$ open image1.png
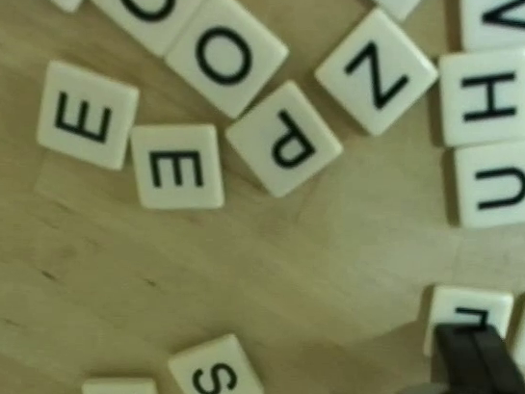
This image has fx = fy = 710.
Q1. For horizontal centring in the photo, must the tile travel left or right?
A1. Left

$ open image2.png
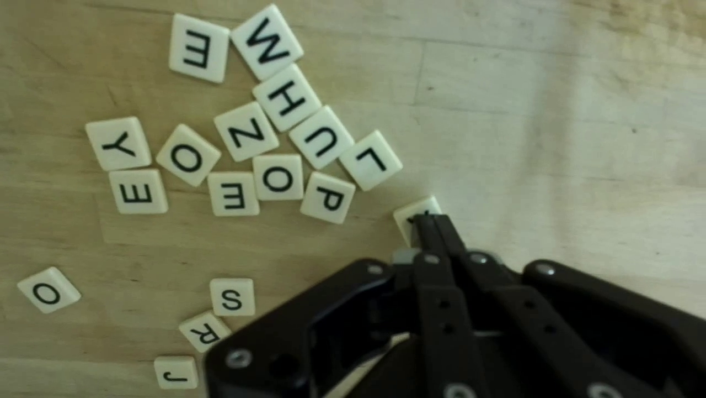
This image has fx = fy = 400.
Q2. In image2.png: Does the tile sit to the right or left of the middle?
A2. Left

